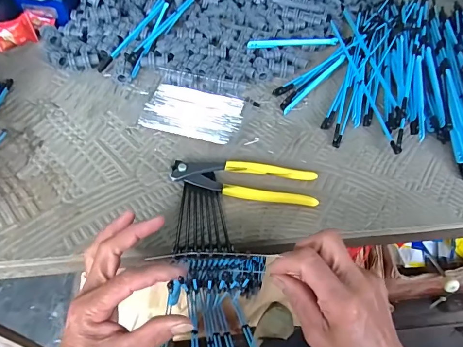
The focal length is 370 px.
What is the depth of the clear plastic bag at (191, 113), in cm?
48.6
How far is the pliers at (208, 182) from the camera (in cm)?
42.4
